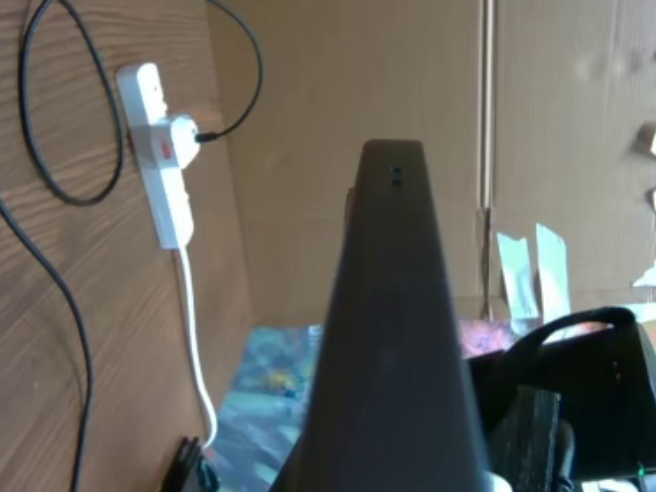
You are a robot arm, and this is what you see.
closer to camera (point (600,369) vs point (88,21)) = point (600,369)
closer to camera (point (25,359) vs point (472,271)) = point (25,359)
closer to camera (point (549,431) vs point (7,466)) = point (549,431)
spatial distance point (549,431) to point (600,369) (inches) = 1.2
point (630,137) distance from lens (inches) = 36.4
